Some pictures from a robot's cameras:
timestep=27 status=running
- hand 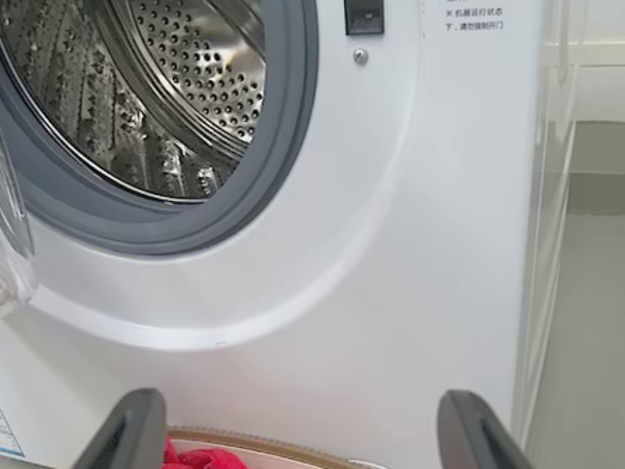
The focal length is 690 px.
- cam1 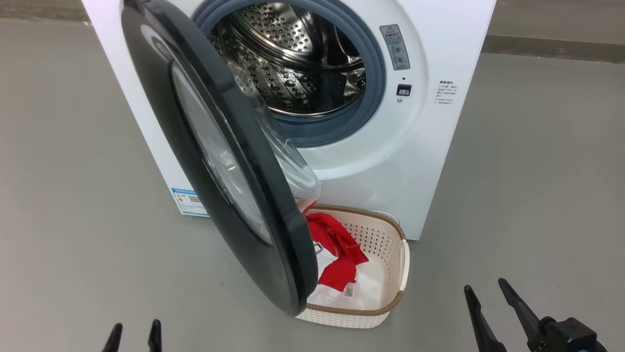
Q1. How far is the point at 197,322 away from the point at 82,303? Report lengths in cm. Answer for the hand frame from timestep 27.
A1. roughly 11.4 cm

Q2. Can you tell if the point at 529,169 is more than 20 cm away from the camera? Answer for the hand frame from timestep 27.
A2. yes

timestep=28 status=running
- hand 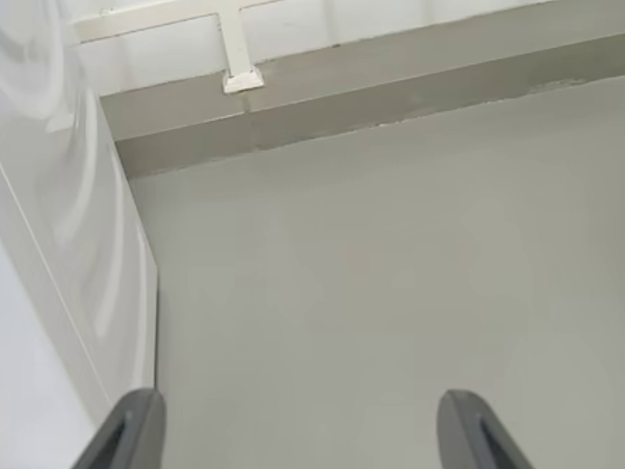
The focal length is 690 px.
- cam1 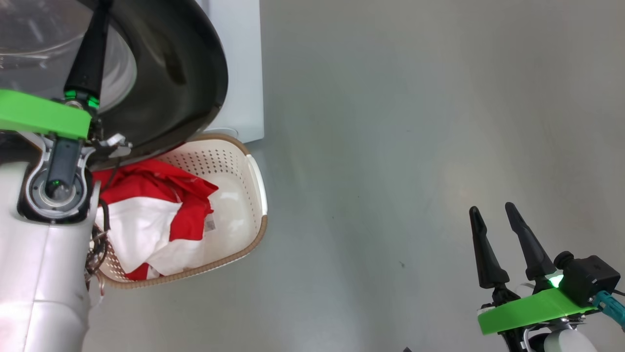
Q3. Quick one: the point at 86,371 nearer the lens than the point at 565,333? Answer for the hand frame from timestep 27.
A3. yes

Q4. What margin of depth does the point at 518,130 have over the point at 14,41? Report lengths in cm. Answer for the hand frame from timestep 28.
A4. It's 63.3 cm deeper.

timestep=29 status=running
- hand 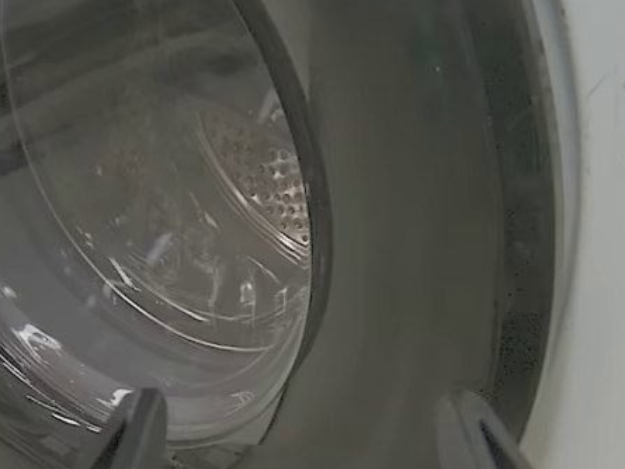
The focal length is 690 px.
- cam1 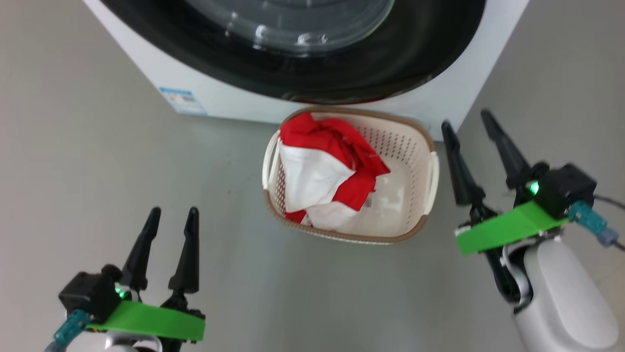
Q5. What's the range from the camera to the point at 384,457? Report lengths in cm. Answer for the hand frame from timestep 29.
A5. It's 27.9 cm away.

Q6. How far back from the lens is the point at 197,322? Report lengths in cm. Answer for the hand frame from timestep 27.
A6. Somewhere near 55.3 cm.

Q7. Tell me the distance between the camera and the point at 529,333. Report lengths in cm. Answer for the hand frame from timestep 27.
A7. 50.3 cm, roughly.

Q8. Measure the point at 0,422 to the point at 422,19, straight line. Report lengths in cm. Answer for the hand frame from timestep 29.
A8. That's roughly 36.1 cm.

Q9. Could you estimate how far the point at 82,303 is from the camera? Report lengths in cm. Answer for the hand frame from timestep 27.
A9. It's 59.2 cm away.

